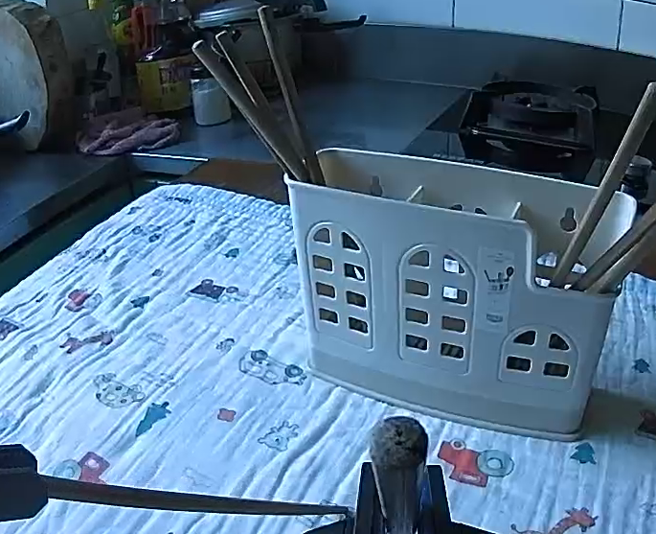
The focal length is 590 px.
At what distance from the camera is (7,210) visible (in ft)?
2.527

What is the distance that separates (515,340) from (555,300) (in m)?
0.035

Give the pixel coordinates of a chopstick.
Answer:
(396,450)

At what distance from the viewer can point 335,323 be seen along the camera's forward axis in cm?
36.9

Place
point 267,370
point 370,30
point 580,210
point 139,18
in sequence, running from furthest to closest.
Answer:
point 370,30
point 139,18
point 267,370
point 580,210

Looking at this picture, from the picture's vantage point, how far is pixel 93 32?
1.031m

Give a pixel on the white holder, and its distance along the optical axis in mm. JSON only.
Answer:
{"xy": [451, 307], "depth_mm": 315}

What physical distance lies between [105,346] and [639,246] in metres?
0.387

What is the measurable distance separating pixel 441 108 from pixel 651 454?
78.7 centimetres

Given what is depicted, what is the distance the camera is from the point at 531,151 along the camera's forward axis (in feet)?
2.623

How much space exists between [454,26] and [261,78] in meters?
0.390

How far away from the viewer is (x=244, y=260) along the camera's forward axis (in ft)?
1.784

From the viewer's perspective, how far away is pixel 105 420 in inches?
14.62

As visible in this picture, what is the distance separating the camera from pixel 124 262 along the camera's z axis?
56.1 centimetres

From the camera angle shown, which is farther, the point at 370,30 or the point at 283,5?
the point at 370,30

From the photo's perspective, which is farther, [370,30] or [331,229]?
[370,30]

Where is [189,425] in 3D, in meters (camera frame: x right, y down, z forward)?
(-0.090, 0.099, 0.361)

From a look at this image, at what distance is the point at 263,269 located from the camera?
526 millimetres

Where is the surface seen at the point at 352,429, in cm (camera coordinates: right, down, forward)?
(1.5, 9.9, 35.2)
